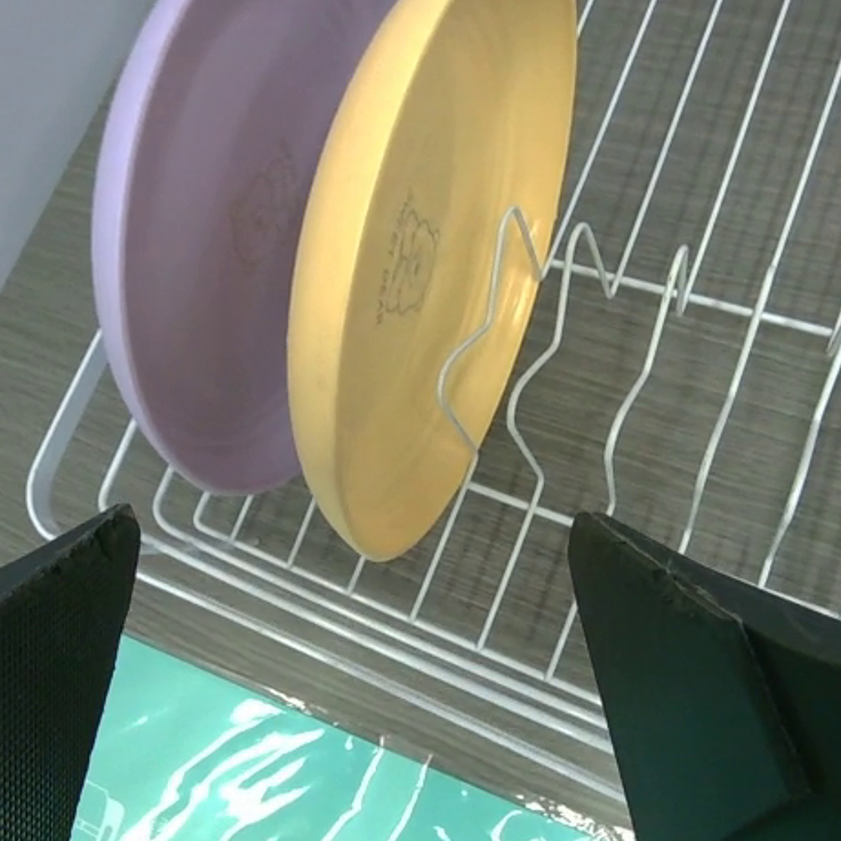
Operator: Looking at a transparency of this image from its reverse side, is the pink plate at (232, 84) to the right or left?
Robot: Right.
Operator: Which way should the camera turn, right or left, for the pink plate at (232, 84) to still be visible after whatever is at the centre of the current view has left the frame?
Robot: Left.
